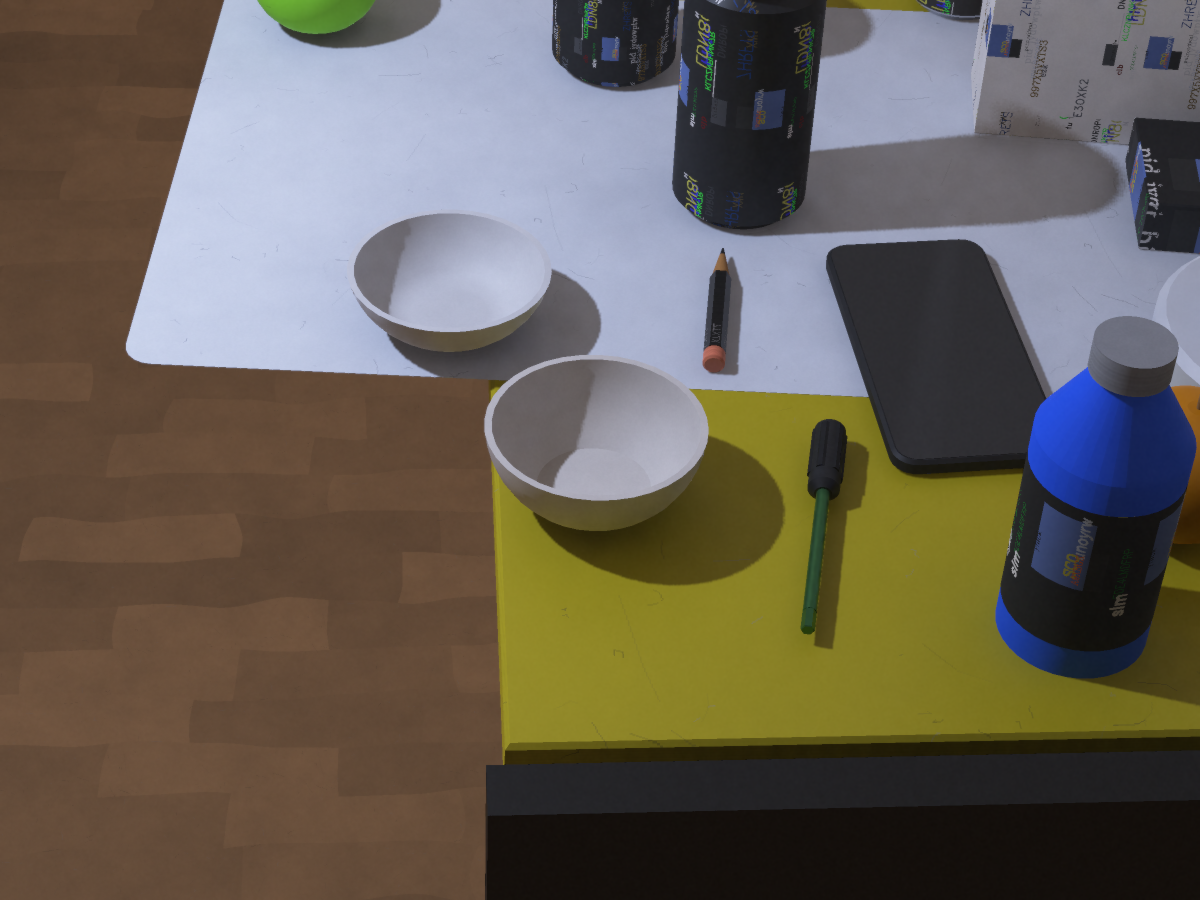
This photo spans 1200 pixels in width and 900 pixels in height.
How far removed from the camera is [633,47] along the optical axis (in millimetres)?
1209

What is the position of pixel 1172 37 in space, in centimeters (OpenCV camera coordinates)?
(27.7, -19.9, 116.4)

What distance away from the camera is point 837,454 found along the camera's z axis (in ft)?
3.277

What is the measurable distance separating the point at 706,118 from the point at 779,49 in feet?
0.167

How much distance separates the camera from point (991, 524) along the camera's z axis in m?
0.990

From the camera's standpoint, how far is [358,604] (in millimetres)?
2190

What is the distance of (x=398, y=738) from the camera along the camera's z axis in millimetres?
2069

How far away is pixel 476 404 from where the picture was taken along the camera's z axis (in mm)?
2409

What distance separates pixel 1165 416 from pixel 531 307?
298mm

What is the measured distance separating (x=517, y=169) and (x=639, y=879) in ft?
1.669

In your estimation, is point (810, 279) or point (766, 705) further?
point (810, 279)

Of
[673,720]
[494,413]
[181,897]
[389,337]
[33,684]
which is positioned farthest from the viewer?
[33,684]

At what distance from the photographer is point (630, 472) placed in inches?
39.38

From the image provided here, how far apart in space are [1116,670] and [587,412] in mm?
243

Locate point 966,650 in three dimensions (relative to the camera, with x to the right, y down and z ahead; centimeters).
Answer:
(14.2, 7.8, 93.5)

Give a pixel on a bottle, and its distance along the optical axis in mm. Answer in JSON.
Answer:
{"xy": [1098, 507], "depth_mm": 869}

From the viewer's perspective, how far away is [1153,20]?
1.159 meters

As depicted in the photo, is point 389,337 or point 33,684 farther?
point 33,684
